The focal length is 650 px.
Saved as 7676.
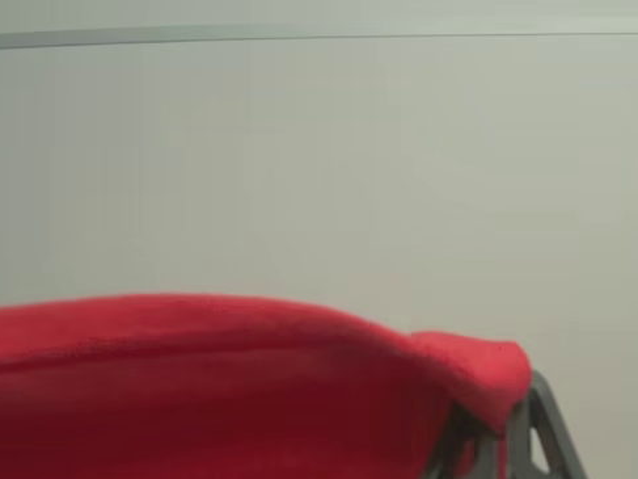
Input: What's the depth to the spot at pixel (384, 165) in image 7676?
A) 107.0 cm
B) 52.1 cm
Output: B
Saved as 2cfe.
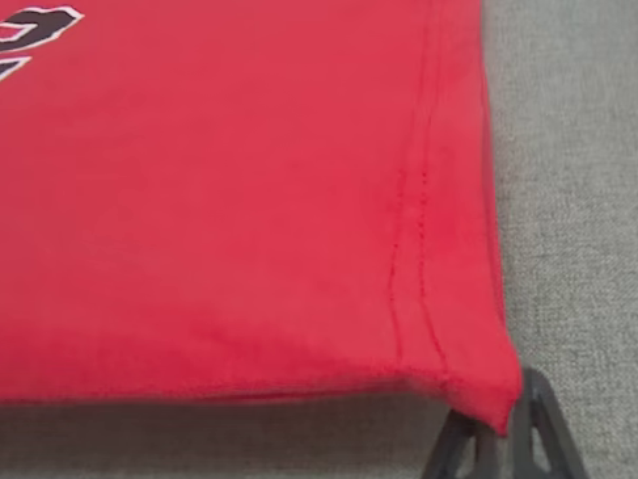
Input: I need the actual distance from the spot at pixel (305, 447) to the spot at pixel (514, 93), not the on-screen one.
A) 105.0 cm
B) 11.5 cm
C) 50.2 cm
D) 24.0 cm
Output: B
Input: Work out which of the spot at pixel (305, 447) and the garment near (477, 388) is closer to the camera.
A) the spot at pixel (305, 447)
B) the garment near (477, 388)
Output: B
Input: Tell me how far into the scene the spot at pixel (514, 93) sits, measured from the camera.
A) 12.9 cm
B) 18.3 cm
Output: B
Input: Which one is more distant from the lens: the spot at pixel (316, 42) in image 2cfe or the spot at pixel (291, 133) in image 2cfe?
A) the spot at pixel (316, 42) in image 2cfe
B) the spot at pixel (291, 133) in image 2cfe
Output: A
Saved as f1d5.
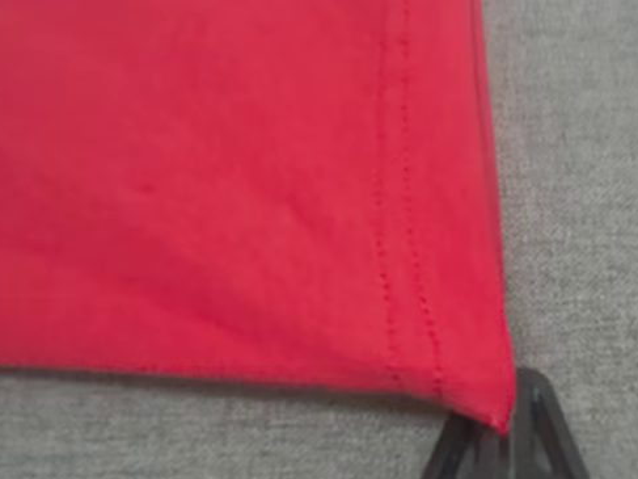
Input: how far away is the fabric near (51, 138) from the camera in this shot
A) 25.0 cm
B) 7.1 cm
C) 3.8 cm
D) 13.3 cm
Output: D
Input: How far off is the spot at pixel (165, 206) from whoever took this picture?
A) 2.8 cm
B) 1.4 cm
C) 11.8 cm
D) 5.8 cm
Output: C
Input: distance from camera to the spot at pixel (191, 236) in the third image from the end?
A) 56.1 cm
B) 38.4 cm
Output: A
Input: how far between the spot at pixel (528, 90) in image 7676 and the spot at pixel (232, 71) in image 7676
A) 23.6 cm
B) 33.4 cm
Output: A
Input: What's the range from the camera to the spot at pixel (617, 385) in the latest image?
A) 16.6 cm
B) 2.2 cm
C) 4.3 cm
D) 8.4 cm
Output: D
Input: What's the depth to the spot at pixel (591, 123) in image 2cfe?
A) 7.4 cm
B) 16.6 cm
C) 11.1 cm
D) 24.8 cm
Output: B
